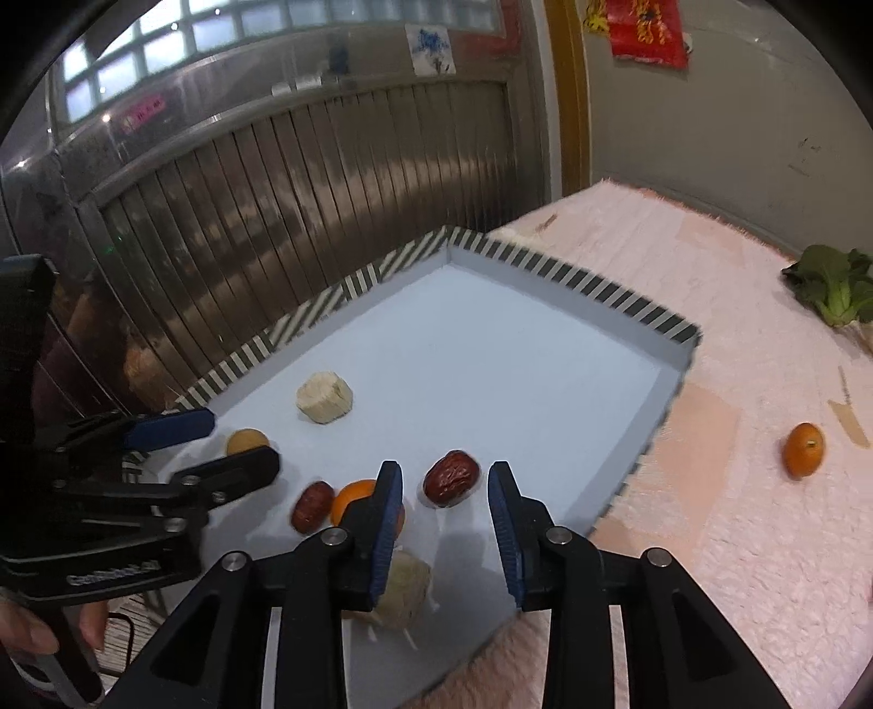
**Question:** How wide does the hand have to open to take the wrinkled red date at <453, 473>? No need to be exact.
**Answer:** 2 cm

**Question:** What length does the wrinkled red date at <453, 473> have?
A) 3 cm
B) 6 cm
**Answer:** A

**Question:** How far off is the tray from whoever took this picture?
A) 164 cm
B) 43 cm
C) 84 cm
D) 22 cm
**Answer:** D

